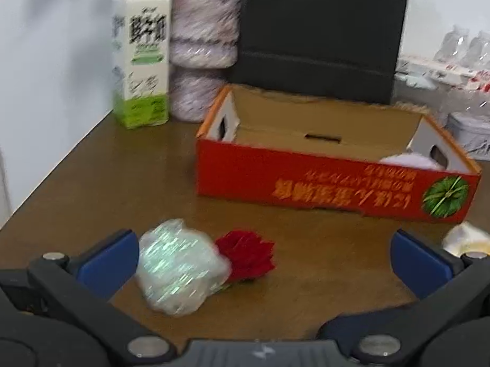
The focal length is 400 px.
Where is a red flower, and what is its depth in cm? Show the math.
Position in the image: (247, 254)
Edges: (239, 229), (257, 279)
Size in pixels = √((257 - 239)² + (279 - 229)²) = 53 px
Physical size ≈ 4.4 cm
Depth = focal length × physical size / size in pixels = 400 × 4.4 / 53 = 33.2 cm
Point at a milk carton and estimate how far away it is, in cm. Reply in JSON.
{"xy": [140, 58], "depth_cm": 56.6}
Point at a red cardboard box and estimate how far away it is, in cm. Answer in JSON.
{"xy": [336, 179], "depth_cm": 41.9}
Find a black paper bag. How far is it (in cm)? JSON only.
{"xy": [320, 26], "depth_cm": 60.1}
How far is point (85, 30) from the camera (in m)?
0.706
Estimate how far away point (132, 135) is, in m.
0.572
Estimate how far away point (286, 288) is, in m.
0.317
